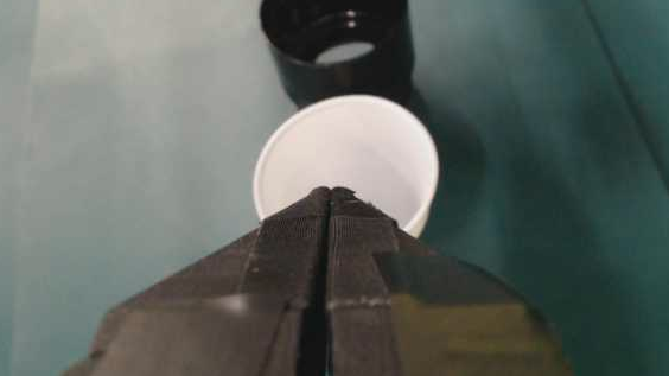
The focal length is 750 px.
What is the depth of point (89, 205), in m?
0.413
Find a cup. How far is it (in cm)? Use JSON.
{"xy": [360, 144], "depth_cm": 34.6}
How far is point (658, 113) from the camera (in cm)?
38.4
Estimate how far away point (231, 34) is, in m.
0.462
